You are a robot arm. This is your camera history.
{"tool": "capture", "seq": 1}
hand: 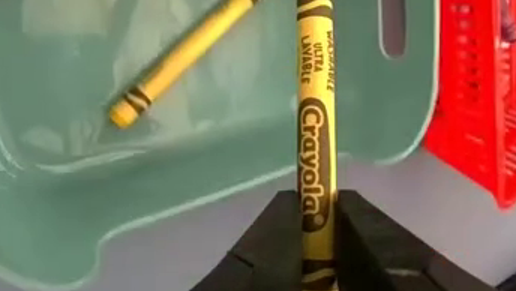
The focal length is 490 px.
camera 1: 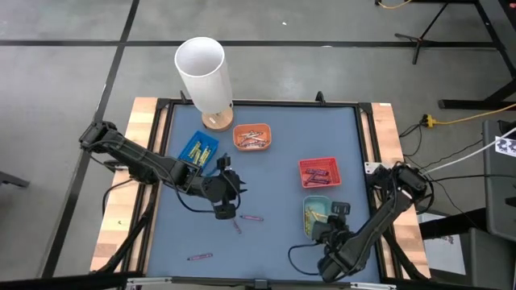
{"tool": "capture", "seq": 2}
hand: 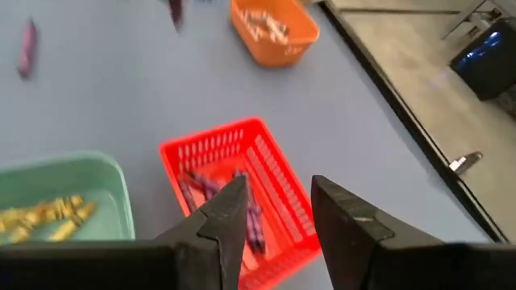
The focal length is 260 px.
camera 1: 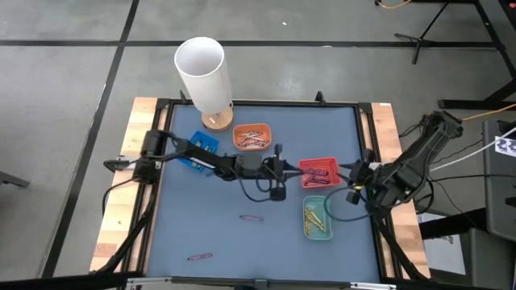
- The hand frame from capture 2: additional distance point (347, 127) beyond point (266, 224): 12 centimeters
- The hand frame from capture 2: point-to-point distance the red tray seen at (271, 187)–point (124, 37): 29 centimeters
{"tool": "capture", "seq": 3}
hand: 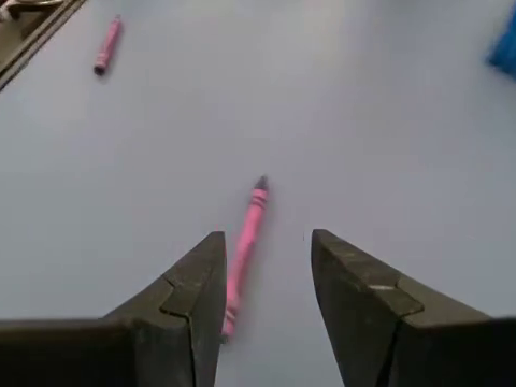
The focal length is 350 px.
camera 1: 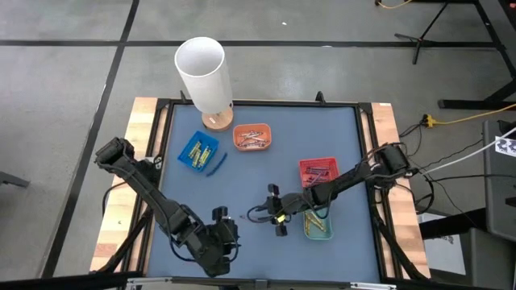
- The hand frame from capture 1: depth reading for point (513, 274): 36 centimeters
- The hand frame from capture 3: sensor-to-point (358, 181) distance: 21 centimeters
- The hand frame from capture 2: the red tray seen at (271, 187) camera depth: 30 centimeters
